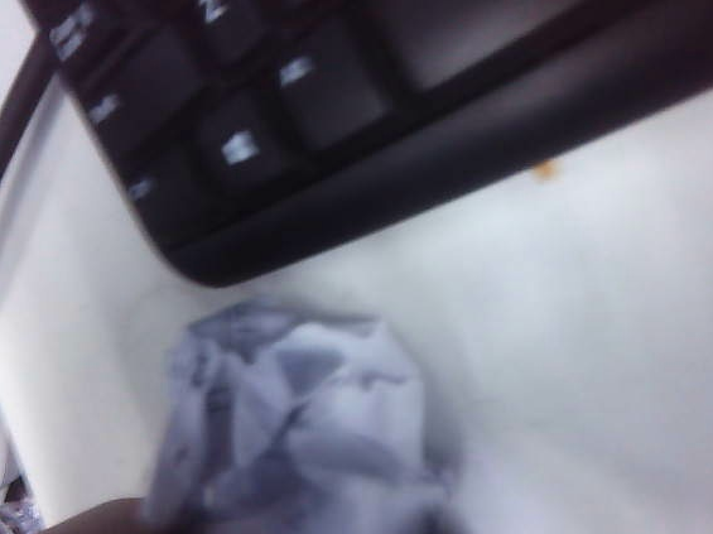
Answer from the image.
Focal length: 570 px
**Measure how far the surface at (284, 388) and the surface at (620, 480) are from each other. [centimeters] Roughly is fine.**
6 centimeters.

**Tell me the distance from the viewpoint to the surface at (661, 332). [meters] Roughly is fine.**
0.09 meters.

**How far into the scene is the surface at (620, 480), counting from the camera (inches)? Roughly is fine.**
4 inches.

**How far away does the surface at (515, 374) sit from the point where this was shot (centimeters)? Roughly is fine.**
10 centimeters.

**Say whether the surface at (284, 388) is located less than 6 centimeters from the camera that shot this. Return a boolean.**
False

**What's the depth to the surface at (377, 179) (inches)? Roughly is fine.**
4 inches.

